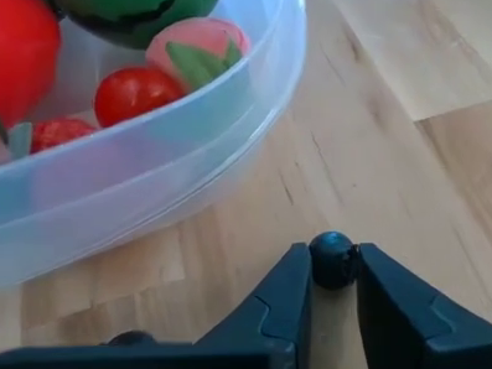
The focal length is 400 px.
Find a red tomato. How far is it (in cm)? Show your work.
Position in the image: (138, 88)
Opposite edges: (94, 107), (170, 76)
Span in the image = √((170 - 94)² + (107 - 76)²) = 82 px
Real span ≈ 2.3 cm
Depth = focal length · real span / span in the image = 400 · 2.3 / 82 = 11.2 cm
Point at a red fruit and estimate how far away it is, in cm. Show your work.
Position in the image: (58, 130)
Opposite edges: (32, 139), (85, 121)
Span in the image = √((85 - 32)² + (139 - 121)²) = 56 px
Real span ≈ 1.4 cm
Depth = focal length · real span / span in the image = 400 · 1.4 / 56 = 10.0 cm
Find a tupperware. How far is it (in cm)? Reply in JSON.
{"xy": [0, 224], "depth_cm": 7.1}
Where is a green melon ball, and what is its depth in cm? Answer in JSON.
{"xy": [124, 4], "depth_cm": 11.5}
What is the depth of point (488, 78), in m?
0.162
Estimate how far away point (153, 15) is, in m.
0.120
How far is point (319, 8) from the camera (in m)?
0.177
